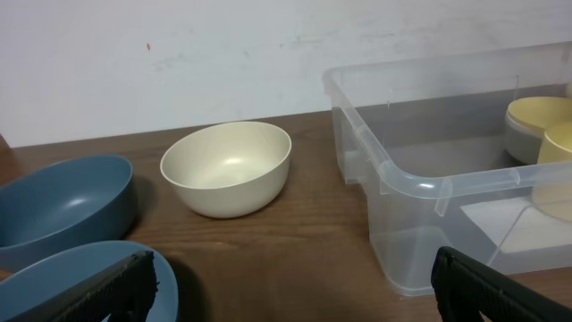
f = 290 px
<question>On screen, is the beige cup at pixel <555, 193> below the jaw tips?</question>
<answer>No.</answer>
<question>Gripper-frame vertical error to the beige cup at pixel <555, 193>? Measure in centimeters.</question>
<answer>The gripper's vertical error to the beige cup at pixel <555, 193>, expressed in its own frame, is 2.6 cm down.</answer>
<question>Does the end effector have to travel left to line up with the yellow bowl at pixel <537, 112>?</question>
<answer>No.</answer>
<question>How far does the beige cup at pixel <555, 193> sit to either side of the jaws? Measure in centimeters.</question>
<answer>Something like 17.0 cm to the right.</answer>
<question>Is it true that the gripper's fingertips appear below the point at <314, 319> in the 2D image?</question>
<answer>No.</answer>
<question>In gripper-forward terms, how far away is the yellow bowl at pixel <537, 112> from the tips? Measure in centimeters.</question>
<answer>28.4 cm forward.</answer>
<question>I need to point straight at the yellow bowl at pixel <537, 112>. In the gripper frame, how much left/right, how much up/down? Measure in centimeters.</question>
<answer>Move 31.7 cm to the right and 3.2 cm down.</answer>
